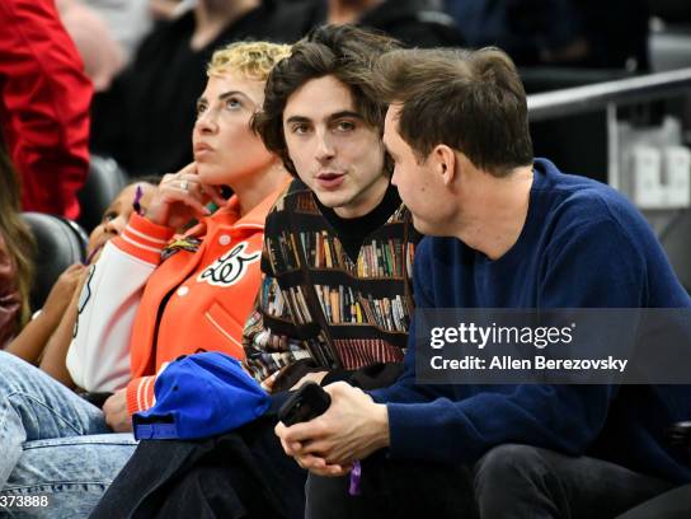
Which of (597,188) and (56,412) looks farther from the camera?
(56,412)

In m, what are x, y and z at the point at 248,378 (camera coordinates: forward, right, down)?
(6.61, -0.19, 0.24)

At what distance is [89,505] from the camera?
7266 millimetres

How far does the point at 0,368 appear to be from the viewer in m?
7.25

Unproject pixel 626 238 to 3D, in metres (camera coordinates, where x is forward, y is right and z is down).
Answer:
(6.00, 0.51, -0.04)

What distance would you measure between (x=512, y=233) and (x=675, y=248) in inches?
66.7

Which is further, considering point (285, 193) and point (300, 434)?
point (285, 193)

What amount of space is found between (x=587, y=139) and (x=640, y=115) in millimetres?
221

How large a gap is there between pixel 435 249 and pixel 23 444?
46.5 inches

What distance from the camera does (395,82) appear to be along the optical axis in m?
6.31

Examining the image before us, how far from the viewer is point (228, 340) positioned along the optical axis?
25.1 ft

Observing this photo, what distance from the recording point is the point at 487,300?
6309mm

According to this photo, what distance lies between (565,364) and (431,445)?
28 cm

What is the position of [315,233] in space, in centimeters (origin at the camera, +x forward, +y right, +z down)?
(720, -6, -6)

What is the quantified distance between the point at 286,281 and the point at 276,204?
0.89 feet

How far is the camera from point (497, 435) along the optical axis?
595 cm

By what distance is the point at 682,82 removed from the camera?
1152 cm

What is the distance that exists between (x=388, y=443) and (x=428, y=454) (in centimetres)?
8

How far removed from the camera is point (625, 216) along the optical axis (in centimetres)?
606

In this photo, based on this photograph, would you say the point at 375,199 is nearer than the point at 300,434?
No

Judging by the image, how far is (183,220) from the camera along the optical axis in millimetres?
8211
